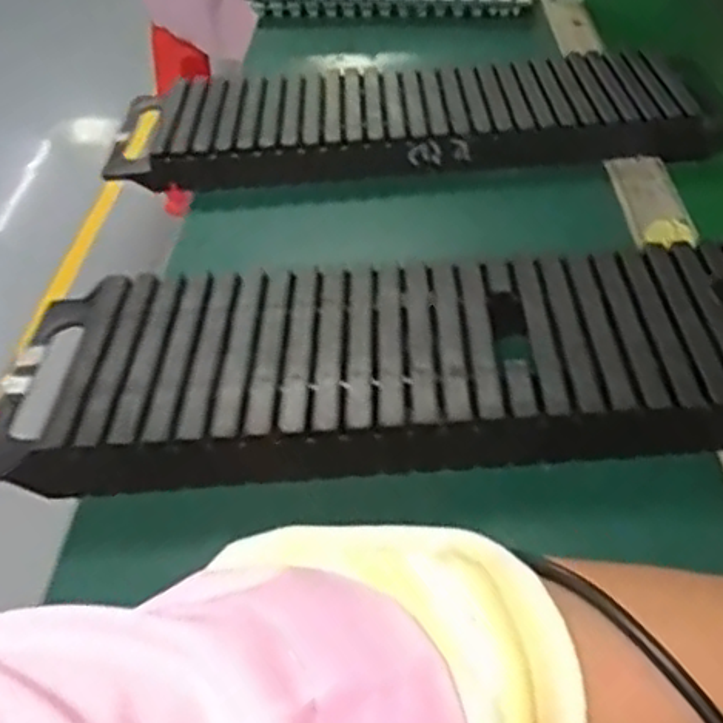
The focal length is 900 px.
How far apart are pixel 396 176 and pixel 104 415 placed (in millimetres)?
293

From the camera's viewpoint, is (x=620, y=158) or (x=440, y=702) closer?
(x=440, y=702)

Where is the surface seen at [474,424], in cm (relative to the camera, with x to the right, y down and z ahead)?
(5.1, 2.8, 40.6)

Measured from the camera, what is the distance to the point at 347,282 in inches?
19.37

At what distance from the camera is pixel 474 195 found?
613 mm

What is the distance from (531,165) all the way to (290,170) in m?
0.17

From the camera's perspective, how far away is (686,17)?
7.097ft

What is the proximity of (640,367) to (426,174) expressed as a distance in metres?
0.26

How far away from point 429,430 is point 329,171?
0.29m

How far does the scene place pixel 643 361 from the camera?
42.9cm

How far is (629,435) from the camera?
40.5 cm

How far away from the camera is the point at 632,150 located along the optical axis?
624 millimetres

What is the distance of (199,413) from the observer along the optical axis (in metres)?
0.42

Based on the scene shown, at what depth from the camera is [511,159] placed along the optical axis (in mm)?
631

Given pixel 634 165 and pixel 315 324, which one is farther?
pixel 634 165

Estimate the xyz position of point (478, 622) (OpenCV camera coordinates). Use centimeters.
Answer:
(2.2, 4.9, 17.3)

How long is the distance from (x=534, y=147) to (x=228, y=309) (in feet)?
0.89

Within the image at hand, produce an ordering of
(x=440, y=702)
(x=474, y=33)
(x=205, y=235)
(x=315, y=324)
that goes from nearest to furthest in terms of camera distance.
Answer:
(x=440, y=702) < (x=315, y=324) < (x=205, y=235) < (x=474, y=33)

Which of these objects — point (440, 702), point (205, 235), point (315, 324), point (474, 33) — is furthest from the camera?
point (474, 33)

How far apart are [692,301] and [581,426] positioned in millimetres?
107

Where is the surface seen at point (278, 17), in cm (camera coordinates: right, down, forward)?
(-8.5, -34.8, 89.6)

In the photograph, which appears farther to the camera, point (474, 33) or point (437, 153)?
point (474, 33)

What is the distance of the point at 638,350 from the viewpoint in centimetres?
43.4
